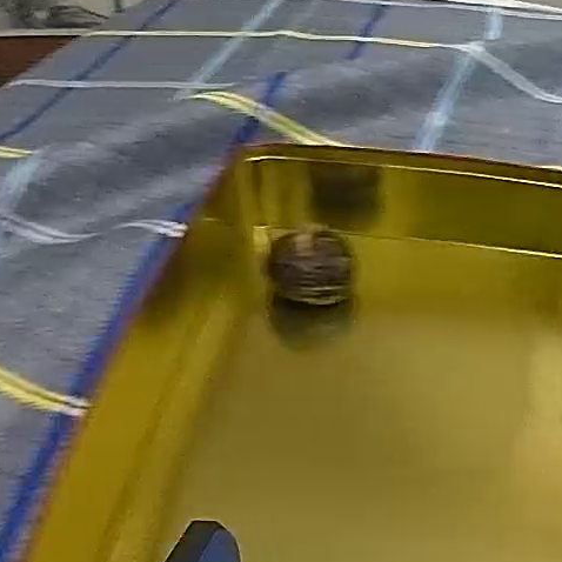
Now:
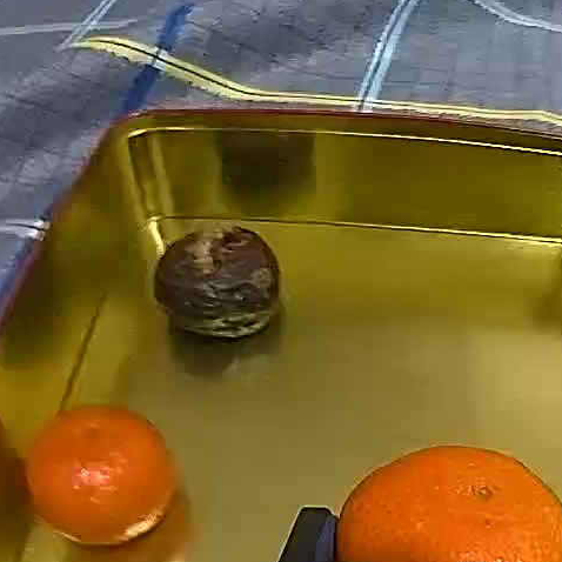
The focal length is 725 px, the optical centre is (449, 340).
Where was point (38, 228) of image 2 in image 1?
[167, 226]
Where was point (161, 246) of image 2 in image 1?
[266, 241]
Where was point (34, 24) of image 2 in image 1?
[148, 80]
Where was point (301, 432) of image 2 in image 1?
[365, 369]
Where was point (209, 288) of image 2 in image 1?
[305, 265]
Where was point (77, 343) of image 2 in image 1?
[197, 305]
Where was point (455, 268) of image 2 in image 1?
[483, 272]
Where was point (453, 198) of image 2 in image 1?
[483, 220]
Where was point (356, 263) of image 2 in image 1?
[410, 266]
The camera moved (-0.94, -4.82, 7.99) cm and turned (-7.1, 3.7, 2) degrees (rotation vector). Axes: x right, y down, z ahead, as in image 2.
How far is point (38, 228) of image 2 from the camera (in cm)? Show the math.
Same point in image 1: (167, 226)
Lens distortion: too large to triangulate
Estimated depth ≈ 23.1 cm
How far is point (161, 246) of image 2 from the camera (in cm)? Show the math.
Same point in image 1: (266, 241)
Lens distortion: too large to triangulate
Estimated depth ≈ 24.1 cm
